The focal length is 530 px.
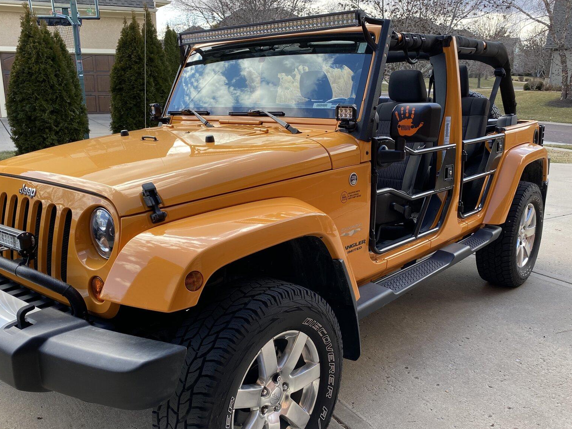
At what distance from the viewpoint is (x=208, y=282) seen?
215cm

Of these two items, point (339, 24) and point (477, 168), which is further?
point (477, 168)

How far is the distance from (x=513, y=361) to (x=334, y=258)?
1.67 metres

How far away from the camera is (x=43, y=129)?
8042mm

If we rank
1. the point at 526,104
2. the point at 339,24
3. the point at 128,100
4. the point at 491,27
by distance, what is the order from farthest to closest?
1. the point at 526,104
2. the point at 491,27
3. the point at 128,100
4. the point at 339,24

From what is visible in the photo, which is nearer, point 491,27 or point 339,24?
point 339,24

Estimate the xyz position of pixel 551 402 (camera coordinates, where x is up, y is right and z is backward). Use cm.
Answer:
(-101, 142, -288)

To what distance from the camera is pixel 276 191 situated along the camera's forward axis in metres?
2.37

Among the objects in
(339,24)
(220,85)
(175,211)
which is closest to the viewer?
(175,211)

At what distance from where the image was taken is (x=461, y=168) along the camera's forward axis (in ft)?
12.3

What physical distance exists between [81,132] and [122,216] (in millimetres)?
7251

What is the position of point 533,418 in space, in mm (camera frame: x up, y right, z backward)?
(-1037, 1255, -2721)

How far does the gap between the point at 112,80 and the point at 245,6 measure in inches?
320

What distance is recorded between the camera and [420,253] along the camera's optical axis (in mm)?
3435

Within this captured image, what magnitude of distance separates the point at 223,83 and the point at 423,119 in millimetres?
1352

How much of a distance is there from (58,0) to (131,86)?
511 cm

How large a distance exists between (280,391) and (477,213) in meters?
2.59

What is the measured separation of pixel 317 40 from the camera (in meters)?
3.10

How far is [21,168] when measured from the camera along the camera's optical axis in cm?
237

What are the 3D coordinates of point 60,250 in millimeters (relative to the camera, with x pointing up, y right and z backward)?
(-144, -899, -2059)

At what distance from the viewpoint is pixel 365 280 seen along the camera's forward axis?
300 cm

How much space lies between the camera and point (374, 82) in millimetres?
2874

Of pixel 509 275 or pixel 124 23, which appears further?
pixel 124 23
